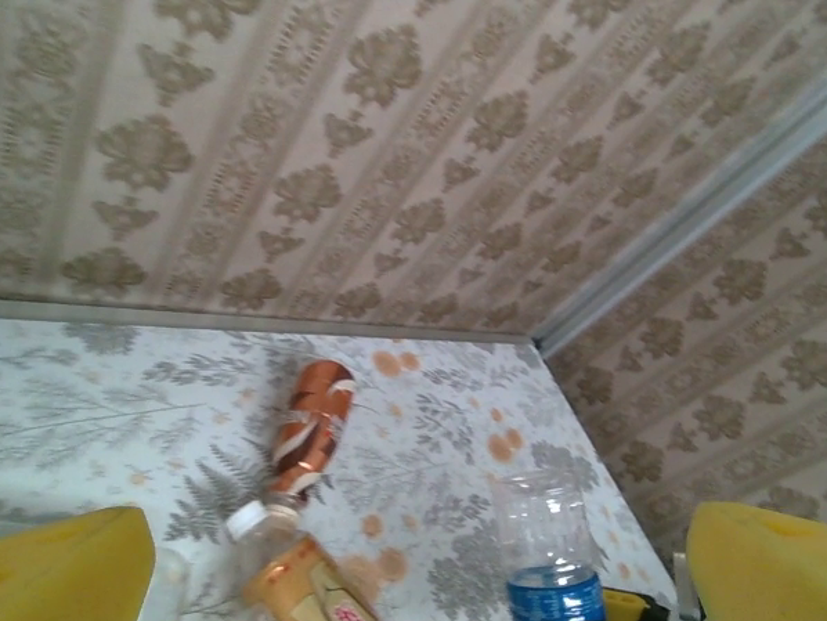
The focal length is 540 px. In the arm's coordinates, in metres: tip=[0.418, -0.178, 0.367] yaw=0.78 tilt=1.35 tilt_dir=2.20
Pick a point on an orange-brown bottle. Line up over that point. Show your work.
Orange-brown bottle: at (314, 422)
Where the gripper would land: below the image
Error right in the image ≈ 0.084 m
Error up in the image ≈ 0.256 m
Image right, in the arm's axes = (cos(yaw), sin(yaw)) = (cos(0.78), sin(0.78)) = (0.711, 0.703)
Image up, in the arm's axes = (-sin(yaw), cos(yaw)) = (-0.703, 0.711)
Move = error right × image right + error up × image up = 0.084 × (0.711, 0.703) + 0.256 × (-0.703, 0.711) = (-0.120, 0.241) m
Target = tip + move = (0.418, -0.178) + (-0.120, 0.241) = (0.298, 0.063) m
Distance to move = √((-0.120)² + 0.241²) = 0.269 m
Lined up before the move (within 0.02 m)? 0.269 ≥ 0.02, so no
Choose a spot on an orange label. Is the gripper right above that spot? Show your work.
Orange label: at (314, 595)
Where the gripper would land: below the image
Error right in the image ≈ 0.103 m
Error up in the image ≈ 0.110 m
Image right, in the arm's axes = (cos(yaw), sin(yaw)) = (cos(0.78), sin(0.78)) = (0.711, 0.703)
Image up, in the arm's axes = (-sin(yaw), cos(yaw)) = (-0.703, 0.711)
Move = error right × image right + error up × image up = 0.103 × (0.711, 0.703) + 0.110 × (-0.703, 0.711) = (-0.004, 0.151) m
Target = tip + move = (0.418, -0.178) + (-0.004, 0.151) = (0.414, -0.027) m
Distance to move = √((-0.004)² + 0.151²) = 0.151 m
Lined up (within 0.02 m)? 0.151 ≥ 0.02, so no
